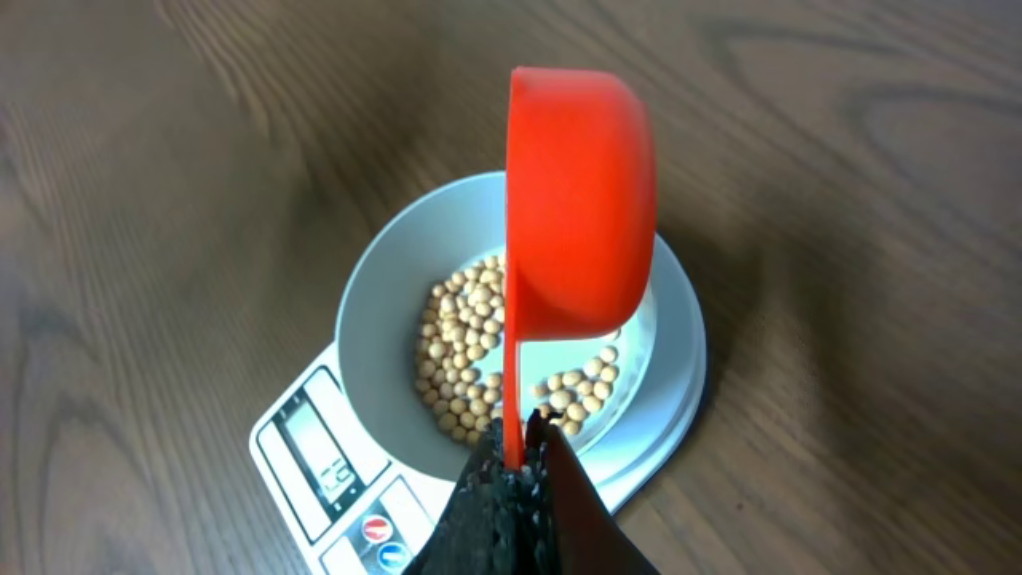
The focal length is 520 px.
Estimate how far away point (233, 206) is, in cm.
37.1
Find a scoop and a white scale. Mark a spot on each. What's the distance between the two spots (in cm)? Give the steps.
Scoop: pixel (580, 141), depth ≈ 10.6 cm
White scale: pixel (360, 503), depth ≈ 23.9 cm
Gap across the image ≈ 15.5 cm
Depth gap = 23.9 - 10.6 = 13.3 cm
Straight-line distance = sqrt(gap across the image^2 + depth gap^2) = sqrt(15.5^2 + 13.3^2) = 20.4 cm
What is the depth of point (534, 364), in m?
0.215
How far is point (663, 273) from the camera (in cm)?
22.3
